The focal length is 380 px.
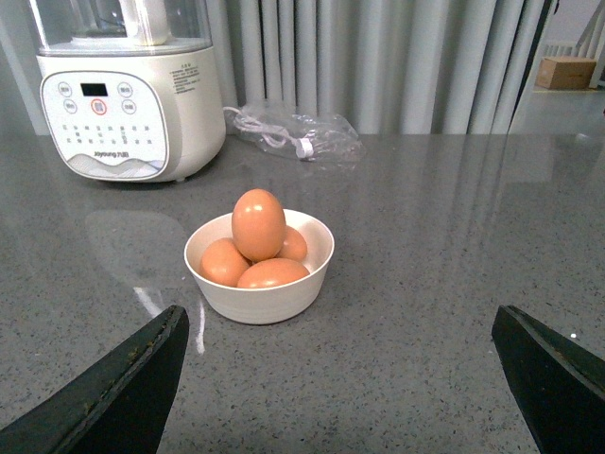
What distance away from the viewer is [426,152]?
62.4 cm

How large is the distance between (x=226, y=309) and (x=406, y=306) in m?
0.142

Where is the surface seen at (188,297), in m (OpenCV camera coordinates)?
(-0.096, 0.055, 0.314)

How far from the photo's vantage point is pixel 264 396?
0.233m

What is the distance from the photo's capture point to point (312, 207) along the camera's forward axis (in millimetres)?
456

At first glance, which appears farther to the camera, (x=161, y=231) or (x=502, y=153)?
(x=502, y=153)

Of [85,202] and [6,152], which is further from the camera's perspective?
[6,152]

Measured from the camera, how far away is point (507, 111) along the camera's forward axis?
2.300 feet

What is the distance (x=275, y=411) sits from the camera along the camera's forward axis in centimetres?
22.4

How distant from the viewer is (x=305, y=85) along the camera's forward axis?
26.67 inches

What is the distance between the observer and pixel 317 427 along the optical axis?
215mm

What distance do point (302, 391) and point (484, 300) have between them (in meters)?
0.171

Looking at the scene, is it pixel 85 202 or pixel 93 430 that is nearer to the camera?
pixel 93 430

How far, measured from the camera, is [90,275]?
34.2 centimetres

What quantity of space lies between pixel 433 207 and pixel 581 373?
399 millimetres

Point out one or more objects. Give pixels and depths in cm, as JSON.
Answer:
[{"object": "egg", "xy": [257, 224], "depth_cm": 27.8}, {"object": "white bowl", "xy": [260, 298], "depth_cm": 25.7}]

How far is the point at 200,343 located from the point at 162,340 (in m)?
0.198

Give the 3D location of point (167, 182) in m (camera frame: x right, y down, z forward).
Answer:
(-0.190, -0.070, 0.526)
